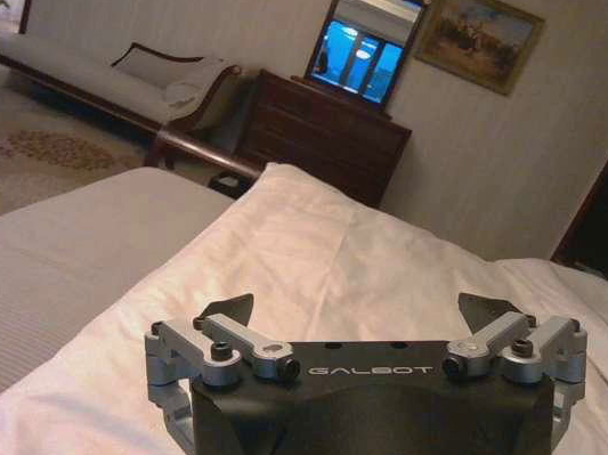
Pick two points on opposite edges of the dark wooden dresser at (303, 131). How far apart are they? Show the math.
Real size ≈ 109.8 cm
Edges: (251, 112), (394, 165)
Apparent size = √((394 − 251)² + (165 − 112)²) = 153 px
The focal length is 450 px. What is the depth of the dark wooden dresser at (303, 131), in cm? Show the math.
Depth = focal length × real size ÷ apparent size = 450 × 109.8 ÷ 153 = 322.9 cm
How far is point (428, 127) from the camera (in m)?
3.646
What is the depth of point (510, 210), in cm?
373.7
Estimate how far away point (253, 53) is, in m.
3.616
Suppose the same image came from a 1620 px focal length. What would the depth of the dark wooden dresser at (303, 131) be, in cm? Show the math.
Depth = focal length × real size ÷ apparent size = 1620 × 109.8 ÷ 153 = 1162.6 cm
